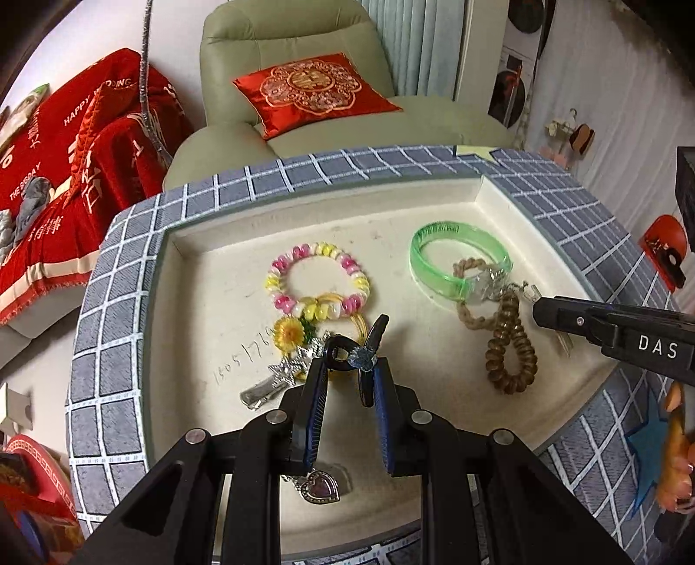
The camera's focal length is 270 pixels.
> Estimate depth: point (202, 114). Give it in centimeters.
100.7 centimeters
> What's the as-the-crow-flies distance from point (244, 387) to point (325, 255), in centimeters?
10.4 centimeters
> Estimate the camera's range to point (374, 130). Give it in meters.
0.571 meters
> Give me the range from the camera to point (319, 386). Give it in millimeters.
99 millimeters
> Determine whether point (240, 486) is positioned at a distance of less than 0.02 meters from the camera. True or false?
False
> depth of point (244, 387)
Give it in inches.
5.3 inches
